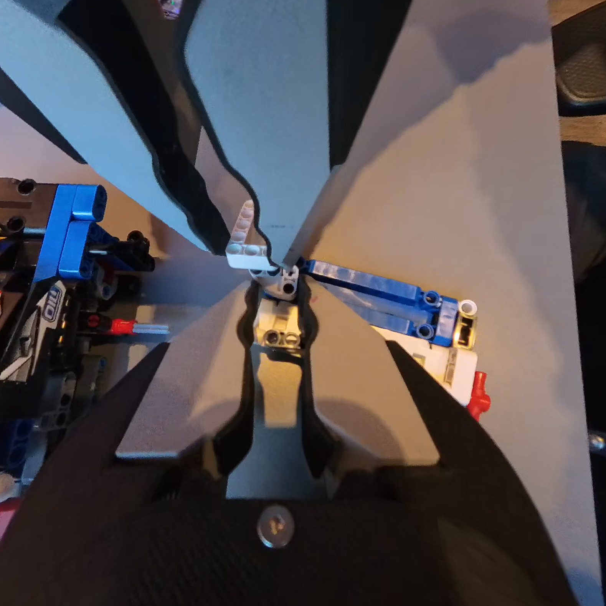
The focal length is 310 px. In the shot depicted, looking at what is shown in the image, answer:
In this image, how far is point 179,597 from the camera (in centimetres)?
4.0

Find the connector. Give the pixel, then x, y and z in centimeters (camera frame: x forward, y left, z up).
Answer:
(287, 280), at (14.3, 0.8, 1.0)

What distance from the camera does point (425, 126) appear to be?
7.37 inches

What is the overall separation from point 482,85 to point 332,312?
0.185 meters

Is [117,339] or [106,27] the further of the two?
[117,339]

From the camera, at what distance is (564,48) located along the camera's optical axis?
232 millimetres

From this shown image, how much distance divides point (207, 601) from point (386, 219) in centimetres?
16.5

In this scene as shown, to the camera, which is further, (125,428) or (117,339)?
(117,339)

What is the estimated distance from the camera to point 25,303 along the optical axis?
0.296 ft

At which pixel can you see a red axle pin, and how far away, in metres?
(126, 326), 0.130 metres

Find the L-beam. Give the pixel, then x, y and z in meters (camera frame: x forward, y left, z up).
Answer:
(247,254), at (0.130, 0.024, 0.020)

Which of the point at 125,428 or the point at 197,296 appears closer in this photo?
the point at 125,428

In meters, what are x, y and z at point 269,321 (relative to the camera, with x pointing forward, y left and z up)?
(0.145, 0.016, -0.009)

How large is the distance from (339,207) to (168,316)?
0.107 meters

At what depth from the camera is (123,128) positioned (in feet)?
0.233

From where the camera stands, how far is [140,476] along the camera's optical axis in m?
0.057

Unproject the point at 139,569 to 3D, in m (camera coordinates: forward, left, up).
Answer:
(0.042, 0.024, -0.039)

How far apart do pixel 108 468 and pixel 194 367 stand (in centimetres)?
3.0

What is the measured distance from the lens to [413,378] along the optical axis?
0.275ft

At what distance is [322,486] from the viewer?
134 millimetres
